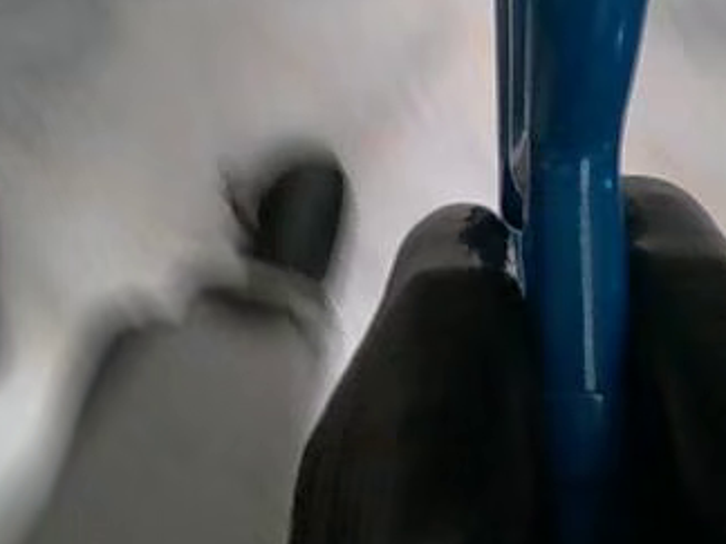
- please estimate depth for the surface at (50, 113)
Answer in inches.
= 24.8
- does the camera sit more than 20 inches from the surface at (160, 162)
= Yes.
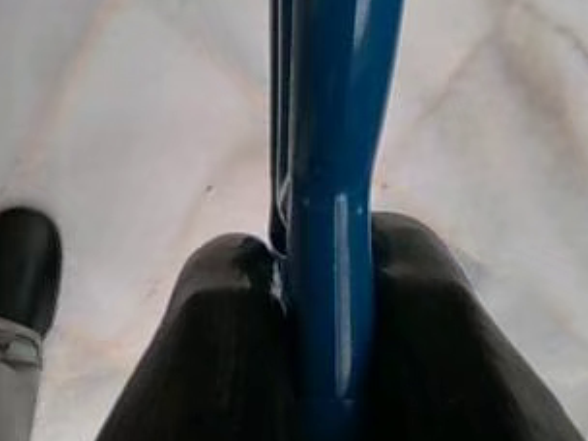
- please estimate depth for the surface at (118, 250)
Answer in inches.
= 25.3
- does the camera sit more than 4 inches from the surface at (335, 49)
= No.
